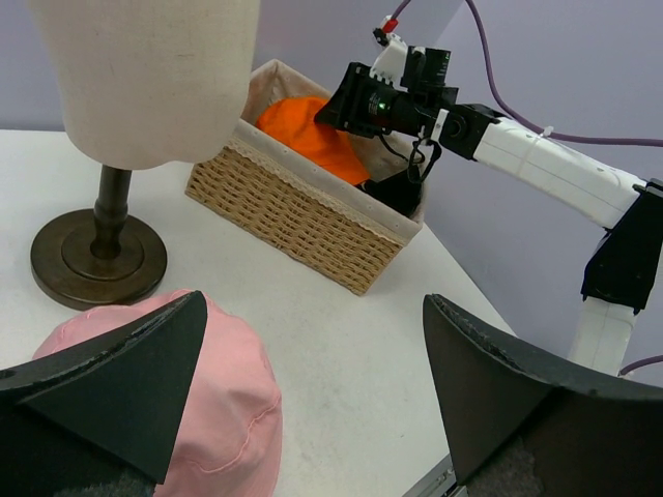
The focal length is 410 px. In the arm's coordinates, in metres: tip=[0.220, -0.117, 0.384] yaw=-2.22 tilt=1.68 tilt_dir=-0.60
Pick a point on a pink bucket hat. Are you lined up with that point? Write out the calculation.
Pink bucket hat: pixel (226, 455)
Where the gripper would land, going straight down: (213, 436)
Offset right in the image ≈ 0.011 m
Offset up in the image ≈ -0.005 m
Image right, in the arm's axes = (cos(yaw), sin(yaw)) = (cos(-2.22), sin(-2.22)) = (-0.605, -0.797)
Image up, in the arm's axes = (-sin(yaw), cos(yaw)) = (0.797, -0.605)
Move = offset right × image right + offset up × image up = 0.011 × (-0.605, -0.797) + (-0.005) × (0.797, -0.605) = (-0.011, -0.006) m
Target = tip + move = (0.220, -0.117) + (-0.011, -0.006) = (0.209, -0.123) m
Length of the move = √((-0.011)² + (-0.006)²) = 0.013 m
Lined up (within 0.02 m)? 0.013 < 0.02, so yes
